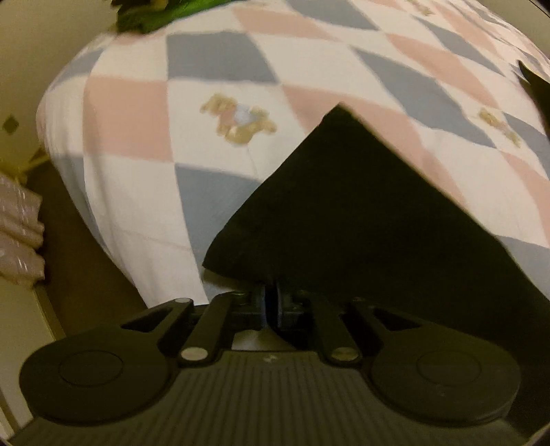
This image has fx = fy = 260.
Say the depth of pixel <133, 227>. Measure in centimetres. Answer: 17.6 centimetres
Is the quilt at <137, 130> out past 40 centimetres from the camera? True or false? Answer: false
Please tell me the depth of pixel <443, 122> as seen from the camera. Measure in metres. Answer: 0.230 metres
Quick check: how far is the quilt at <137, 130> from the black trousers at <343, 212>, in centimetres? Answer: 19.4 centimetres
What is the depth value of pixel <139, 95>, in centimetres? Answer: 23.4 centimetres
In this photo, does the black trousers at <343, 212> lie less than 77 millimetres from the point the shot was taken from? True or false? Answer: false
